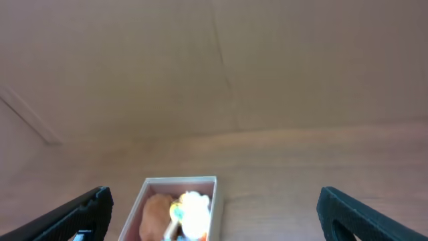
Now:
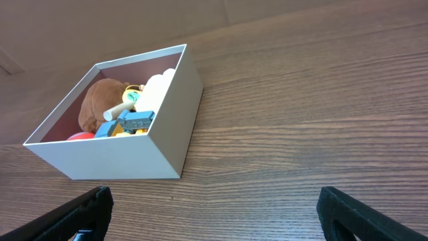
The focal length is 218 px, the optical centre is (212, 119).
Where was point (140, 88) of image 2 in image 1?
[180, 200]
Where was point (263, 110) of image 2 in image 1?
[267, 229]
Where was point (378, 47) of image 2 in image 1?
[344, 181]
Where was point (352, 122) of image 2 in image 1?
out of view
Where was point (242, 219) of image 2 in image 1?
out of view
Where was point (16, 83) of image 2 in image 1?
[57, 157]
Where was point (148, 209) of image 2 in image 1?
out of view
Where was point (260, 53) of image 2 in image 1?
[264, 170]
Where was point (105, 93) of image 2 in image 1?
[159, 211]
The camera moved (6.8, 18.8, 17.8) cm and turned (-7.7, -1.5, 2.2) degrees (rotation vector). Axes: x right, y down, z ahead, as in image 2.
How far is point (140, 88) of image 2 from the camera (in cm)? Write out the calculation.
Same point in image 1: (180, 200)
Lens distortion: small
Corrected for the turn = (180, 200) rotated by (7.7, 1.5, -2.2) degrees = (189, 169)
Parallax in y = 169 - 88 = 81 px
Pixels from centre = 169 - 119 = 50 px
Depth = (focal length * move down - pixels from centre * move ahead) / parallax = (218 * 18.8 - 50 * 17.8) / 81 = (4098.4 - 890) / 81 = 3208.4 / 81 = 39.6 cm
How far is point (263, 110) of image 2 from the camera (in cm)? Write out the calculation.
Same point in image 1: (267, 229)
Lens distortion: small
Corrected for the turn = (267, 229) rotated by (7.7, 1.5, -2.2) degrees = (273, 193)
Parallax in y = 193 - 110 = 83 px
Pixels from centre = 193 - 119 = 74 px
Depth = (focal length * move down - pixels from centre * move ahead) / parallax = (218 * 18.8 - 74 * 17.8) / 83 = (4098.4 - 1317.2) / 83 = 2781.2 / 83 = 33.5 cm
